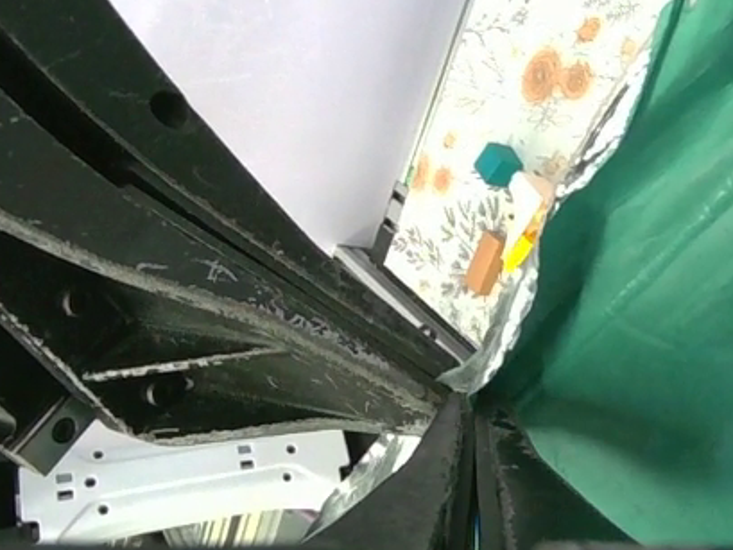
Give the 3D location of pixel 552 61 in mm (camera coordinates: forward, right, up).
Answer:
(610, 149, 170)

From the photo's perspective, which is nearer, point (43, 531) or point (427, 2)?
point (43, 531)

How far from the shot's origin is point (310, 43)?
2.463ft

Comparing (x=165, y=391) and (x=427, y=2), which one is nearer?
(x=165, y=391)

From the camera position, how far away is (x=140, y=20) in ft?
2.227

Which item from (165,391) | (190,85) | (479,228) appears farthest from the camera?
(190,85)

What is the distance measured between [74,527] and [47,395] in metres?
0.320

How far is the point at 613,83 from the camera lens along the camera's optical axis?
0.554 m

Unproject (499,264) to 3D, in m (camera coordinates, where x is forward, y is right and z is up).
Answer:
(0.635, 0.111, 0.009)

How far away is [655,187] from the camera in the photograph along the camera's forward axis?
116mm

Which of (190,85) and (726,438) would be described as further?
(190,85)

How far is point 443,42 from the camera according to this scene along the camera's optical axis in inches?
31.93

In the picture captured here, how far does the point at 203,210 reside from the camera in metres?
0.152

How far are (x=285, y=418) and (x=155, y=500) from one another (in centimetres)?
34.6

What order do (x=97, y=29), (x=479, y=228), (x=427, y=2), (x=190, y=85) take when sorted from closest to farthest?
1. (x=97, y=29)
2. (x=479, y=228)
3. (x=190, y=85)
4. (x=427, y=2)

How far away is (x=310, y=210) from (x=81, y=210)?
695 mm

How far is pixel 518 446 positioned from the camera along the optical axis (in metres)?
0.108

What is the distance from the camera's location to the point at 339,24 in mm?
755

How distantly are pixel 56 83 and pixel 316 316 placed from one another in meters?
0.061

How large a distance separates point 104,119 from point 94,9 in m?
0.022

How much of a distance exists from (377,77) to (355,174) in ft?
0.339

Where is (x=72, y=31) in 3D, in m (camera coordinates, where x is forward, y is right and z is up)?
(0.151, -0.052, 0.044)

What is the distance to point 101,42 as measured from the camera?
15.4cm
